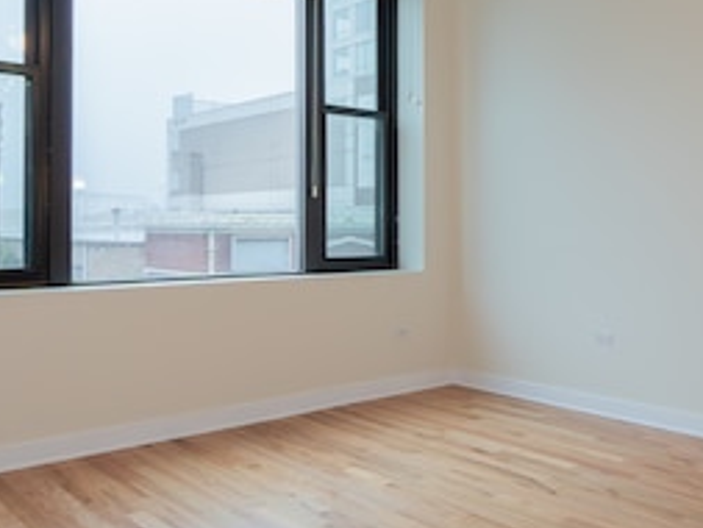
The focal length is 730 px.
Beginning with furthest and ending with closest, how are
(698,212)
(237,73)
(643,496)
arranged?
(237,73)
(698,212)
(643,496)

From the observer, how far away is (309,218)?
15.8 feet

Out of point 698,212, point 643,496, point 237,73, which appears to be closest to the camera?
point 643,496

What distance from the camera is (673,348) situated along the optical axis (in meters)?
3.97

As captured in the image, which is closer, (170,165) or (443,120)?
(170,165)

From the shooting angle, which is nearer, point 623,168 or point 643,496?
point 643,496

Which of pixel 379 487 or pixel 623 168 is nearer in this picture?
pixel 379 487

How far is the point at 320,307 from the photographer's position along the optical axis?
4.62 metres

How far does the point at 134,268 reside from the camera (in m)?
4.20

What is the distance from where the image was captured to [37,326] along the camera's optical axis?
144 inches

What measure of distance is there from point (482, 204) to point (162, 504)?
9.47 ft

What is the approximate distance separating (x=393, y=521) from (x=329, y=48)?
10.4 ft

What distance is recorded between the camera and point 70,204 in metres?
3.91

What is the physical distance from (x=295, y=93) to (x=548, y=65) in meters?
1.65

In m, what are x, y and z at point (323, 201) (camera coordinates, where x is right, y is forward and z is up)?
(-0.16, 4.86, 0.42)

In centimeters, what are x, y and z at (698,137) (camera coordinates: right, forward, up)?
(190, 379, 69)

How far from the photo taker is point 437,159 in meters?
5.11

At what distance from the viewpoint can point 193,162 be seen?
4424 millimetres

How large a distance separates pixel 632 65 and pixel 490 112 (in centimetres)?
109

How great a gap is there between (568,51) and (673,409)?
87.5 inches

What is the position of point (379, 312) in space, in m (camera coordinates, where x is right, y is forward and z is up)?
(0.21, 4.88, -0.31)

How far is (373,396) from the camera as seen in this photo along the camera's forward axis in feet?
15.9

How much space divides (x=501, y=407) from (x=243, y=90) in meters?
2.54
